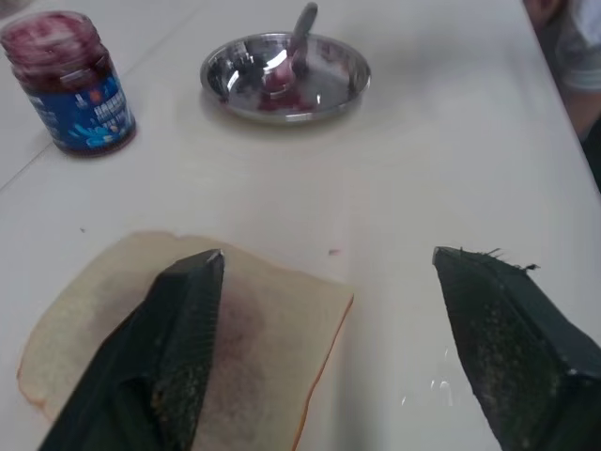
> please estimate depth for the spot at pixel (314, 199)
Estimated at 24.0 centimeters.
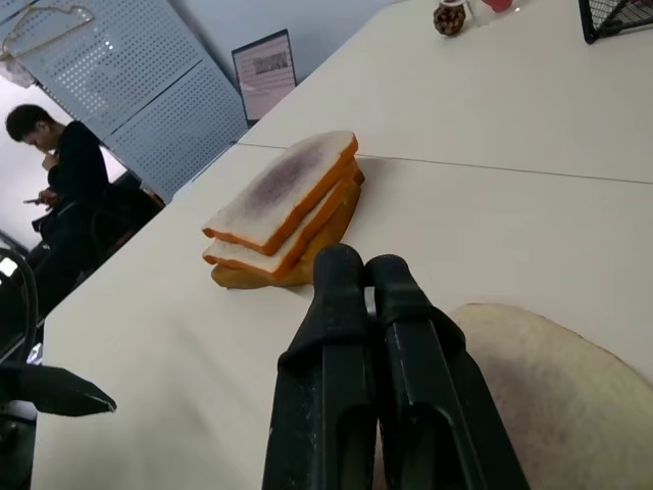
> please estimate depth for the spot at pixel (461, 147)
Estimated at 30.9 centimeters.
